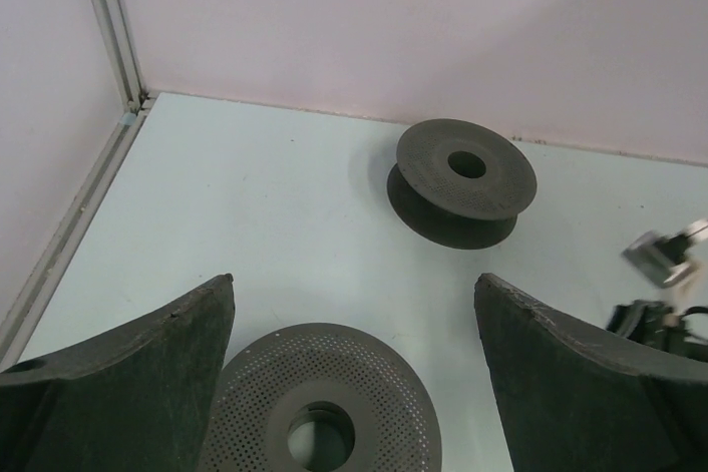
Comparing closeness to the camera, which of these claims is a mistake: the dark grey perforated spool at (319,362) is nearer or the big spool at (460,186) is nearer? the big spool is nearer
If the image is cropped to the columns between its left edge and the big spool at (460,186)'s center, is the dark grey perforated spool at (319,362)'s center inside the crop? yes
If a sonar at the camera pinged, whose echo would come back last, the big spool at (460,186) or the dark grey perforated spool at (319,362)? the big spool
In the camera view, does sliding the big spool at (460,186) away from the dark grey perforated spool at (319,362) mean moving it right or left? right
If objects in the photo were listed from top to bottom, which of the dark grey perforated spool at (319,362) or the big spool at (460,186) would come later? the dark grey perforated spool
